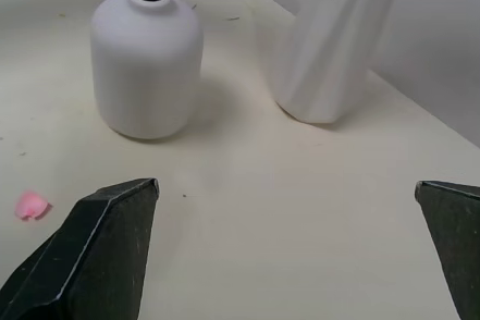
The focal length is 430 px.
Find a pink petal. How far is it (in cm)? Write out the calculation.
Location: (32, 206)
Edge pixels: (19, 218), (41, 196)
Apparent size = √((41 - 19)² + (218 - 196)²) = 31 px
Physical size ≈ 1.8 cm
Depth = focal length × physical size / apparent size = 430 × 1.8 / 31 = 25.0 cm
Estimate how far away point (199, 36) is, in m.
0.278
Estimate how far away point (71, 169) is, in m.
0.279
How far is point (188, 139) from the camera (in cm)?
31.8
